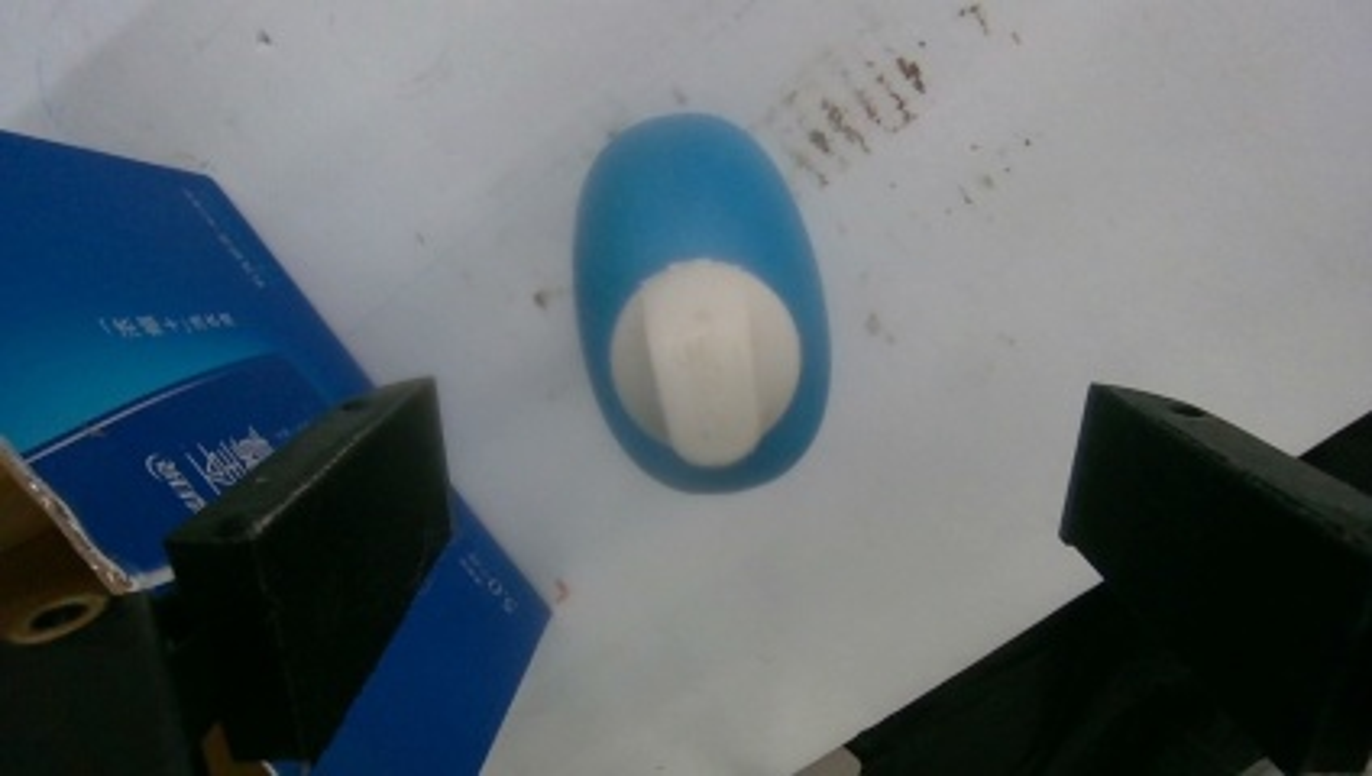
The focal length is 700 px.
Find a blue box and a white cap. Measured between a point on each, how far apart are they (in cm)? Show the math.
Blue box: at (173, 357), depth ≈ 21.4 cm
White cap: at (707, 337), depth ≈ 11.2 cm
Gap in the image plane ≈ 16.1 cm
Depth gap = 21.4 − 11.2 = 10.2 cm
Distance = √(gap in the image plane² + depth gap²) = √(16.1² + 10.2²) = 19.1 cm
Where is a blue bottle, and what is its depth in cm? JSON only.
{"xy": [697, 273], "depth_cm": 11.8}
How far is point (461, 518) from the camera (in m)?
0.310
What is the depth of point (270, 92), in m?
0.295
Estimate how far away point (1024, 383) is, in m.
0.306
